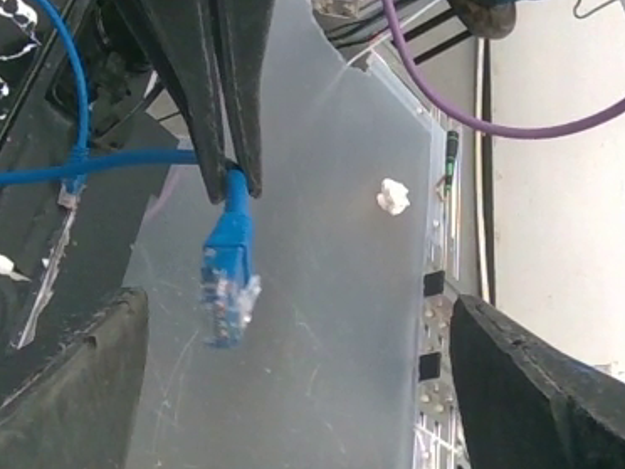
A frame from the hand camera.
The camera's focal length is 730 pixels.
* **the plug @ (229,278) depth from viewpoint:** 15.0 cm.
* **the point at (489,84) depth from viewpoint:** 332.0 cm.
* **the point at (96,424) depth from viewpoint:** 11.4 cm.
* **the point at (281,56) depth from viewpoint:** 77.8 cm.
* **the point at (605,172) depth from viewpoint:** 278.4 cm.
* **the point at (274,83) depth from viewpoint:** 75.5 cm.
